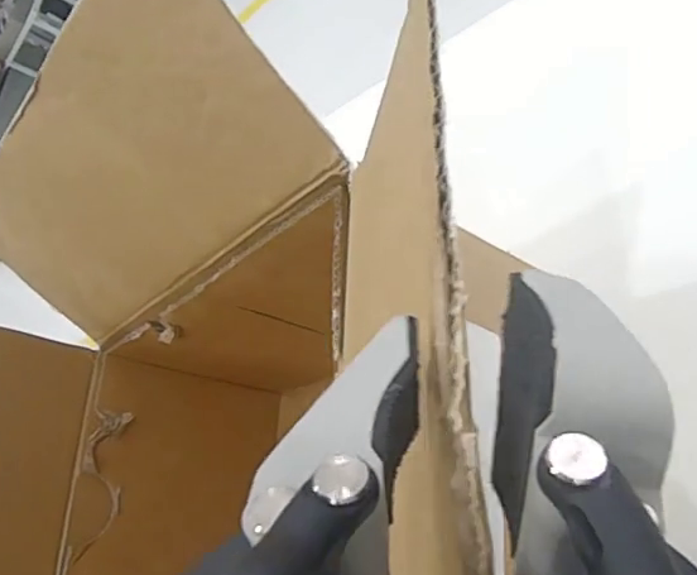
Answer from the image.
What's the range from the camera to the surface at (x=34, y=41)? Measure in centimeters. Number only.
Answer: 492.9
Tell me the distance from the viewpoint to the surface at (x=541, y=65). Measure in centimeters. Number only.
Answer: 42.2
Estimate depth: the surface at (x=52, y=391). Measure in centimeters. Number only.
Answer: 43.3
